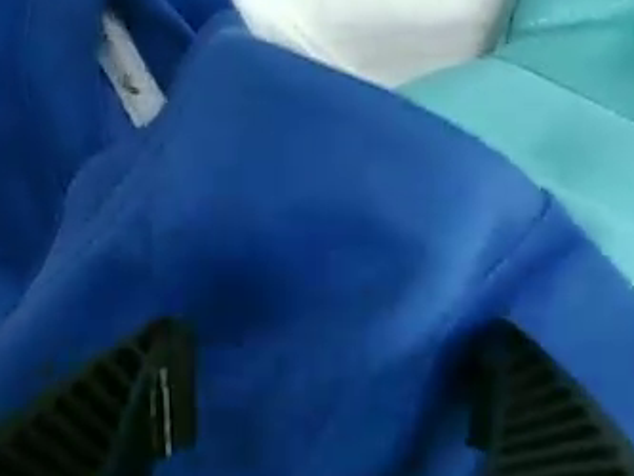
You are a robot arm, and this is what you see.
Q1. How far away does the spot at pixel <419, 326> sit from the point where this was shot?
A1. 125 mm

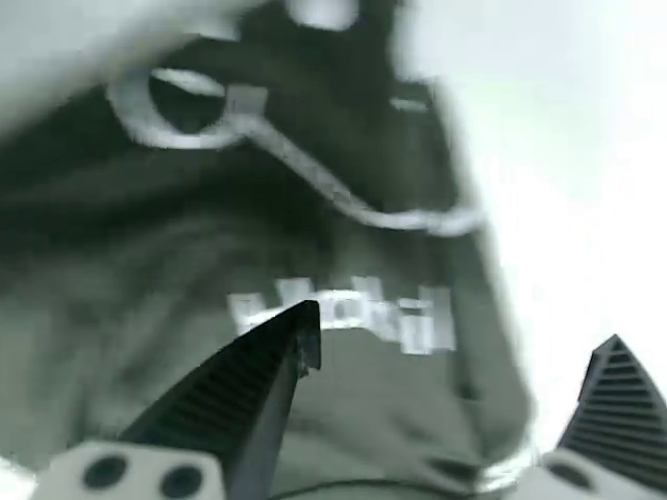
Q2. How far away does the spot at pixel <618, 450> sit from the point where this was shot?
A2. 80 mm

